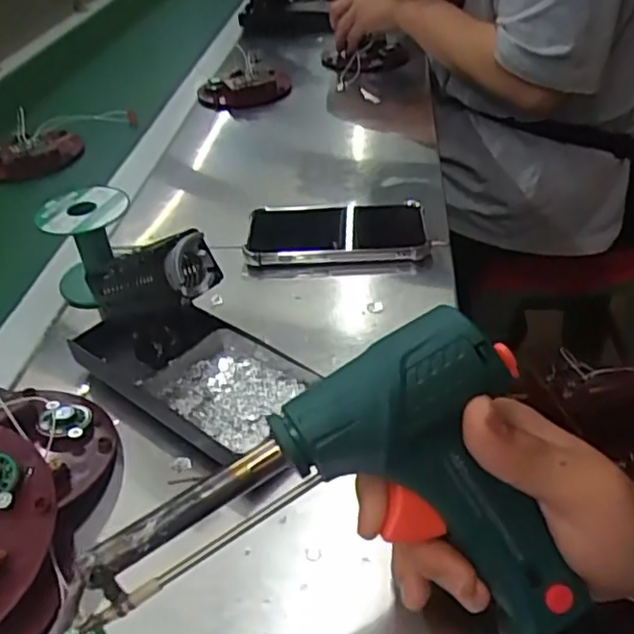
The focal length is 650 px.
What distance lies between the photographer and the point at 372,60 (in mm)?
889

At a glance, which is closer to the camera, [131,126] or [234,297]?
[234,297]

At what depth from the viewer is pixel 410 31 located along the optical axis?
2.884 ft

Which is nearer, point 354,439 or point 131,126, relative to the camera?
point 354,439

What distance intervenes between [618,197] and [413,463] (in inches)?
32.16

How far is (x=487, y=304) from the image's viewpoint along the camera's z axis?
976 mm

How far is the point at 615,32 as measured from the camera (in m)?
0.716

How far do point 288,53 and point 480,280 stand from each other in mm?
541

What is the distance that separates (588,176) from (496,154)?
0.130 meters

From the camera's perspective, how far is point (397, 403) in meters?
0.237

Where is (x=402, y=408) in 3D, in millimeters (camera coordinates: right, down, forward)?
(31, 33, 237)

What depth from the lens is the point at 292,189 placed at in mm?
1096

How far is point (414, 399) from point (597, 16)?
24.55 inches

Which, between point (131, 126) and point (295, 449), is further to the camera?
point (131, 126)

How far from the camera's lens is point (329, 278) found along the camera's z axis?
1.721ft

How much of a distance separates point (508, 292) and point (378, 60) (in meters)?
0.383

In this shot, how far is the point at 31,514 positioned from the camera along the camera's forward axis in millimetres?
315

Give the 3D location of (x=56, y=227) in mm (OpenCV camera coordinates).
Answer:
(-189, -65, 471)

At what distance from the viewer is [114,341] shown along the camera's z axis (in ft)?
1.439

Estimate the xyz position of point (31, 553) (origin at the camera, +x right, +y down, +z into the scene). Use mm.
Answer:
(-134, 111, 305)

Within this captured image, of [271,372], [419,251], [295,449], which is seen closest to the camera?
[295,449]

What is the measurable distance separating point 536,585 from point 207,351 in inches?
9.59

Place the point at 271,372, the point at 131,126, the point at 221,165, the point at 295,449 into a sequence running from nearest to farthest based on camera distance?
the point at 295,449
the point at 271,372
the point at 131,126
the point at 221,165
